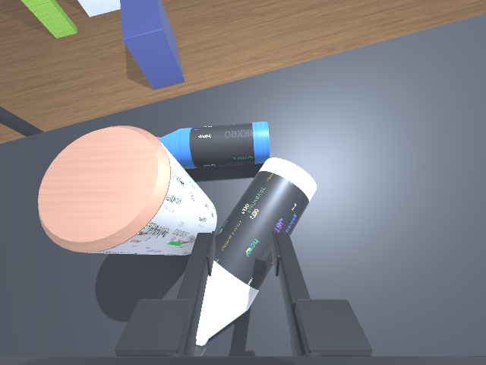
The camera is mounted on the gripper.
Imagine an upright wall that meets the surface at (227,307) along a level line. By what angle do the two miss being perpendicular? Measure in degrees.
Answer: 38
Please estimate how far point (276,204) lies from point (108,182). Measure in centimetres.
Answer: 10.8
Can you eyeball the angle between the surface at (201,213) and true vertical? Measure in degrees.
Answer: 0
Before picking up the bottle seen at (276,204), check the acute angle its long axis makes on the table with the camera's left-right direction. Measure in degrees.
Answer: 56
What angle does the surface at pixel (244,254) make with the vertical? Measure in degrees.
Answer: 81
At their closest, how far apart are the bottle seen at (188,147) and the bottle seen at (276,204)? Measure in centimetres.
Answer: 0.5
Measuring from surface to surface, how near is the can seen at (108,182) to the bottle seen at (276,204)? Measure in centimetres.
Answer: 0.8
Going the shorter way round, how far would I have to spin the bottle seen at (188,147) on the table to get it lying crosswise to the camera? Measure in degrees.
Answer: 2
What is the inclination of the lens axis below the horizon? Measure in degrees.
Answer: 69
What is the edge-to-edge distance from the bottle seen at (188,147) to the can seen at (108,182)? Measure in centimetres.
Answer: 2.0
